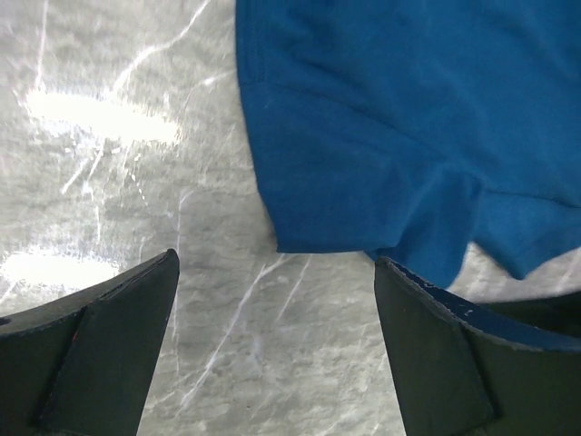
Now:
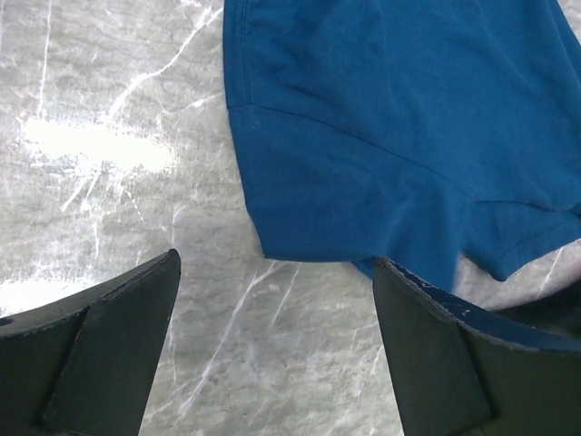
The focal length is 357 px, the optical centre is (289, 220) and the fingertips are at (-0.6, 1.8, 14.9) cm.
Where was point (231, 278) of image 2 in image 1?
[238, 268]
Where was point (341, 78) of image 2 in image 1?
[363, 54]
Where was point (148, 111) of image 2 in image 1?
[155, 88]
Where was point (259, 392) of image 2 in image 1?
[263, 385]
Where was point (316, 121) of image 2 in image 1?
[333, 100]
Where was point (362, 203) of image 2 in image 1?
[381, 188]
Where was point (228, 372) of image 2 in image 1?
[232, 364]
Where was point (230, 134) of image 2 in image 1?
[242, 116]
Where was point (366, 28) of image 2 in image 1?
[394, 0]
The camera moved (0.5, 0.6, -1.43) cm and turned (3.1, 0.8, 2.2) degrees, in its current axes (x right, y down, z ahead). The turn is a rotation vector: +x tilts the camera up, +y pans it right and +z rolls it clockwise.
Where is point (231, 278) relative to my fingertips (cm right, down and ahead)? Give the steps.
Same point in image 1: (238, 268)
Lens distortion: small
Corrected for the turn = (238, 268) rotated by (-3.1, -0.8, -2.2) degrees = (235, 290)
Shift in y = 290 - 278 = 12 px
Pixels from centre = 290 - 220 = 70 px
Depth = (focal length * move down - pixels from centre * move ahead) / shift = (357 * 0.6 - 70 * (-1.43)) / 12 = (214.2 - (-100.1)) / 12 = 314.3 / 12 = 26.2 cm
Right of the camera = (x - centre x) * depth / focal length = (231 - 289) * 26.2 / 357 = -4.3 cm
Down from the camera = (y - centre y) * depth / focal length = (278 - 220) * 26.2 / 357 = 4.3 cm
Offset = (right, down, depth) - fingertips = (-4.3, 4.3, 26.2) - (-0.6, 1.8, 14.9) = (-3.7, 2.5, 11.3) cm
Is that point where the fingertips would close? no
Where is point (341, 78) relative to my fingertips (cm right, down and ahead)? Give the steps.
Same point in image 1: (363, 54)
Lens distortion: small
Corrected for the turn = (363, 54) rotated by (-3.1, -0.8, -2.2) degrees = (350, 75)
Shift in x = 350 - 341 = 9 px, too small to triangulate
Estimated depth ~ 25.7 cm
Right of the camera = (x - centre x) * depth / focal length = (341 - 289) * 25.7 / 357 = 3.7 cm
Down from the camera = (y - centre y) * depth / focal length = (78 - 220) * 25.7 / 357 = -10.2 cm
Offset = (right, down, depth) - fingertips = (3.7, -10.2, 25.7) - (-0.6, 1.8, 14.9) = (4.3, -12.0, 10.8) cm
Is that point where the fingertips would close? no
